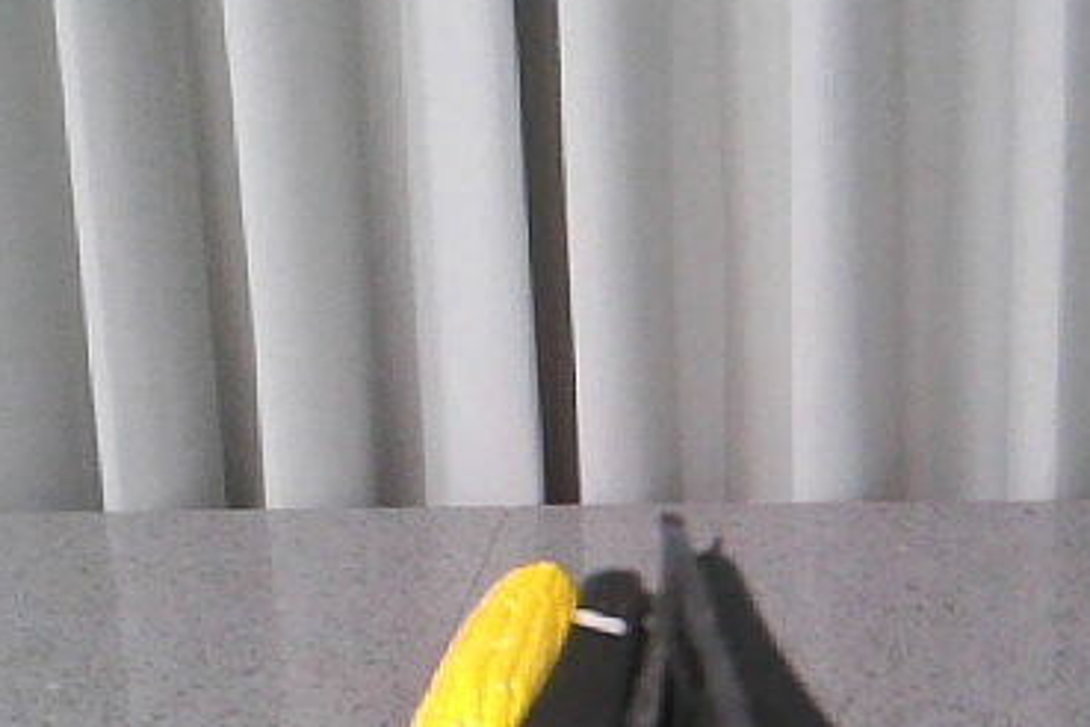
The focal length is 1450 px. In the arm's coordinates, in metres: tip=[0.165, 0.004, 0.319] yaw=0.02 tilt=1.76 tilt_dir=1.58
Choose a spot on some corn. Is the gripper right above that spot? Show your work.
Corn: pixel (480, 698)
Going straight down, the gripper lands: below the image
Error right in the image ≈ -0.072 m
Error up in the image ≈ 0.333 m
Image right, in the arm's axes = (cos(yaw), sin(yaw)) = (cos(0.02), sin(0.02)) = (1.000, 0.020)
Image up, in the arm's axes = (-sin(yaw), cos(yaw)) = (-0.020, 1.000)
Move = error right · image right + error up · image up = -0.072 · (1.000, 0.020) + 0.333 · (-0.020, 1.000) = (-0.079, 0.332) m
Target = tip + move = (0.165, 0.004) + (-0.079, 0.332) = (0.086, 0.336) m
Distance to move = √((-0.079)² + 0.332²) = 0.341 m
Lined up (within 0.02 m)? 0.341 ≥ 0.02, so no
